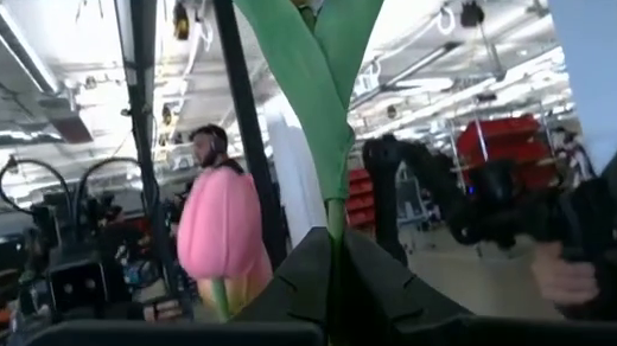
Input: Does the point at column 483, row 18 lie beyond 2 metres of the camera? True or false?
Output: true
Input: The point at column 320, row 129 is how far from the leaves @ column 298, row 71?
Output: 0.02 metres
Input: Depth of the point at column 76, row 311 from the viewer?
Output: 0.35 metres
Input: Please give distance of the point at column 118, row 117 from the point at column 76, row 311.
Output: 4.68 metres
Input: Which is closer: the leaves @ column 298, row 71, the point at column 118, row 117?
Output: the leaves @ column 298, row 71
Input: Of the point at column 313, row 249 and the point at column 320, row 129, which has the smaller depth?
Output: the point at column 313, row 249
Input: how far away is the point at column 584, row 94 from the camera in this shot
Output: 2.36 metres
